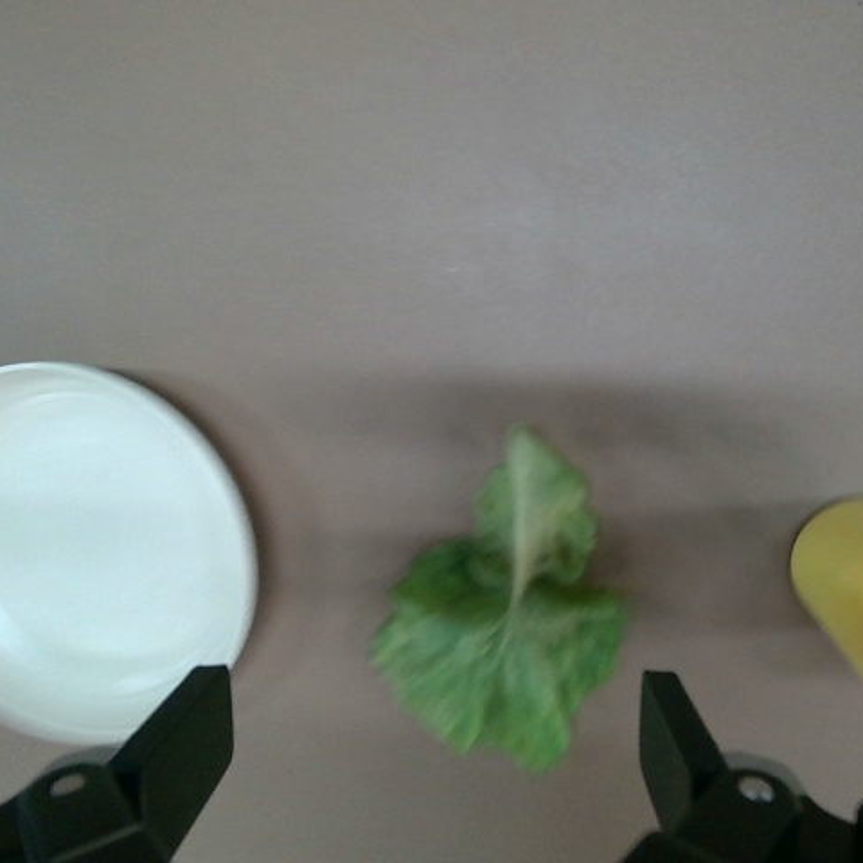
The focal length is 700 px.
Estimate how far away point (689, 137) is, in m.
0.30
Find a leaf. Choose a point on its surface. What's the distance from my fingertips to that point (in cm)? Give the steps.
Where the fingertips would meet: pixel (442, 688), depth: about 16.4 cm
Leaf: pixel (493, 646), depth: about 33.1 cm
Ahead = object depth - fingertip depth = 33.1 - 16.4 = 16.7 cm
Right of the fingertips: about 1.3 cm
Down from the fingertips: about 4.1 cm
Straight-line distance = sqrt(ahead^2 + right^2 + down^2) = sqrt(16.7^2 + 1.3^2 + 4.1^2) = 17.2 cm
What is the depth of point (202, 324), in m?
0.34
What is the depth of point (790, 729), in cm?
34.5
